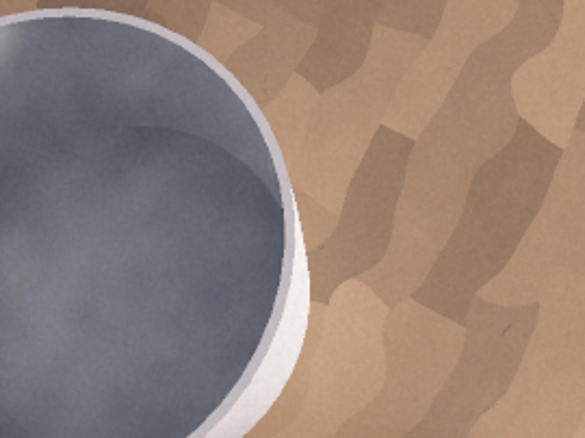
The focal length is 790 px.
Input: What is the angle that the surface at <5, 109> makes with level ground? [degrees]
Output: 88
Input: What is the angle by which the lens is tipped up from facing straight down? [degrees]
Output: 16
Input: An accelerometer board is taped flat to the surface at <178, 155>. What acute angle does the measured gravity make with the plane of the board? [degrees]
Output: 90
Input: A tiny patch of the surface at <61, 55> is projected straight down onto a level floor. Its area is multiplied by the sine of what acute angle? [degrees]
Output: 1
